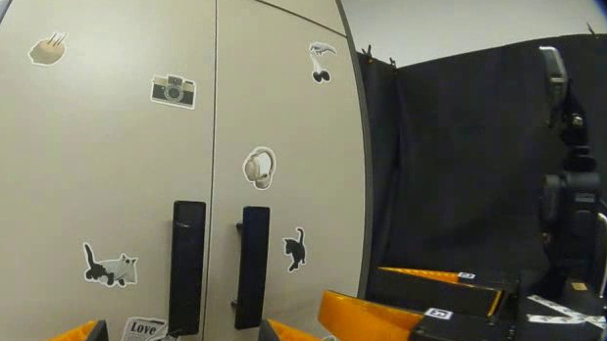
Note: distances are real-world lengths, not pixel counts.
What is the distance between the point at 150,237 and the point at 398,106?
1338mm

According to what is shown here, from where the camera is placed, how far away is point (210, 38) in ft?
1.101

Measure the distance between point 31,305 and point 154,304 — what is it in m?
0.119

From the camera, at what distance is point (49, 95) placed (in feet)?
0.683

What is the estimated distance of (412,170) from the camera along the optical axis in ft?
4.197

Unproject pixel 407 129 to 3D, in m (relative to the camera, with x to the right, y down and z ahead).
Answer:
(0.477, -0.200, 1.346)

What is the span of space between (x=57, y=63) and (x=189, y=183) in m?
0.194

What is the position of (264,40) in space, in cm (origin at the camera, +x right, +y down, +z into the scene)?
(-3.9, -19.7, 38.9)

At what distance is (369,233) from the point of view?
18.52 inches

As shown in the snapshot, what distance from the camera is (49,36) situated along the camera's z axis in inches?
8.27

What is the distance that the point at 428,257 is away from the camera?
1131 millimetres

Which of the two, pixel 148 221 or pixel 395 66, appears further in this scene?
pixel 395 66

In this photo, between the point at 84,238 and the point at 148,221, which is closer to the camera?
the point at 84,238

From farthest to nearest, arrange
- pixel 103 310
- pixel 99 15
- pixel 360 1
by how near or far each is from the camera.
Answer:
pixel 360 1 > pixel 99 15 > pixel 103 310

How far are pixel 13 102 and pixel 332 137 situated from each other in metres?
0.386

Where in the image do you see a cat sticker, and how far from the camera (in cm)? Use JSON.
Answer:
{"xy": [109, 266], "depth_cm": 22.7}

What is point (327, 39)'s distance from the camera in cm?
47.8

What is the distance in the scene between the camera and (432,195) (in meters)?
1.201
